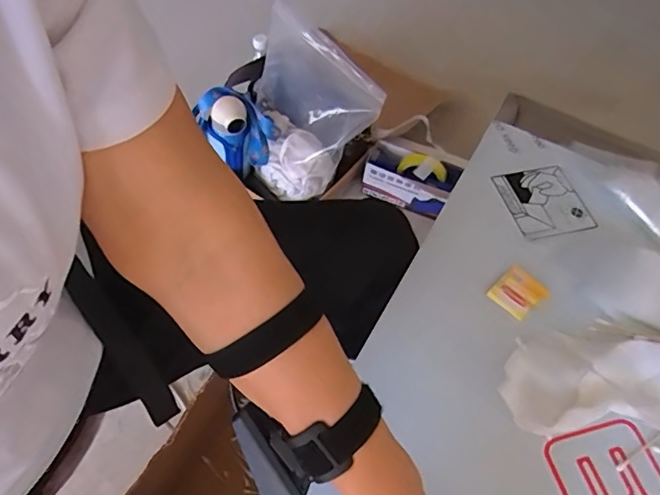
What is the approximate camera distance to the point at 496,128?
2.130ft

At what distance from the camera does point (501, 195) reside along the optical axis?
58.8cm

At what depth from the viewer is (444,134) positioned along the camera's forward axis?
1277mm

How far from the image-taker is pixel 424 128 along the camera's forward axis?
118.6cm

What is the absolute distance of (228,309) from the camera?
301 millimetres

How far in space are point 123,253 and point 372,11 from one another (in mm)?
1445

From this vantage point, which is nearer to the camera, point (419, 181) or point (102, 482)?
point (102, 482)

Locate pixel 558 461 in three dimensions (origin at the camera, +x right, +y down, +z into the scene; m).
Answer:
(0.191, 0.179, 0.432)

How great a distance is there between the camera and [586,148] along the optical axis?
24.66 inches

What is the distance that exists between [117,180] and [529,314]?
40.3 cm

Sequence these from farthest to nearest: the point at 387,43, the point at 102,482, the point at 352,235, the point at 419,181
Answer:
the point at 387,43 > the point at 419,181 > the point at 102,482 > the point at 352,235

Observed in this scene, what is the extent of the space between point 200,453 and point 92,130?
28.37 inches

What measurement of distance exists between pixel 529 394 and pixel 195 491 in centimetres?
57.8

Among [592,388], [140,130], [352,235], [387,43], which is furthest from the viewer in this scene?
[387,43]

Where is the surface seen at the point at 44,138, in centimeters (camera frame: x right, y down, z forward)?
(-11.0, -4.2, 19.8)

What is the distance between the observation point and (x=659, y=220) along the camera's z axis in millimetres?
555

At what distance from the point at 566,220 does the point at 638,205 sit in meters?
0.081

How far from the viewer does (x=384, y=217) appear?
542mm

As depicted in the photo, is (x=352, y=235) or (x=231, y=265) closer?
(x=231, y=265)

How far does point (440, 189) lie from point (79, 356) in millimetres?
812

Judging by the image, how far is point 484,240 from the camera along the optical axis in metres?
0.540

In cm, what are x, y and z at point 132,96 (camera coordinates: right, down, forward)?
(-8.6, -6.5, 22.4)

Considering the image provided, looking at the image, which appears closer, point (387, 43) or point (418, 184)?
point (418, 184)
